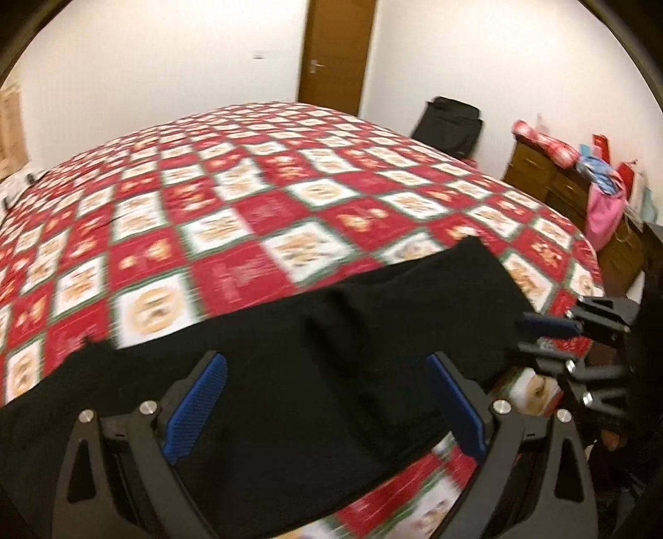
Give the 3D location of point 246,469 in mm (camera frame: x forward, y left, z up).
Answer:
(117, 46, -111)

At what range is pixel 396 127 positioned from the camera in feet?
7.656

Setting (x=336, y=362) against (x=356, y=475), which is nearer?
(x=356, y=475)

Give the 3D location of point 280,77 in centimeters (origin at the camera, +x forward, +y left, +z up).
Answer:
(178.1, 40.2, 192.8)

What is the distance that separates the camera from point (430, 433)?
14.7 centimetres

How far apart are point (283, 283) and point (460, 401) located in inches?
7.51

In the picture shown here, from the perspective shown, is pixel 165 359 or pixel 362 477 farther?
pixel 165 359

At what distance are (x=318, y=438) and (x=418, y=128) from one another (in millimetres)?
2539

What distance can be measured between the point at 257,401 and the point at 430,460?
0.432 ft

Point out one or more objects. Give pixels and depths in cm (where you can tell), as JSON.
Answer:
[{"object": "brown door", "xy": [335, 54]}, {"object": "black bag", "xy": [448, 124], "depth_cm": 174.0}]

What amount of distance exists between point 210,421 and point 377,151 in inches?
25.85

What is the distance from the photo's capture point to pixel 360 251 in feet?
0.890

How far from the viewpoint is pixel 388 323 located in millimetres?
191

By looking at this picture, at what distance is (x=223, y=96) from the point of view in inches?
63.90

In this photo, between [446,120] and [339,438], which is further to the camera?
[446,120]

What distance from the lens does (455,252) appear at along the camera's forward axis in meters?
0.242

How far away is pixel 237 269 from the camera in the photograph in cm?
24.4

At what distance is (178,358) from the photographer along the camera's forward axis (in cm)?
15.0
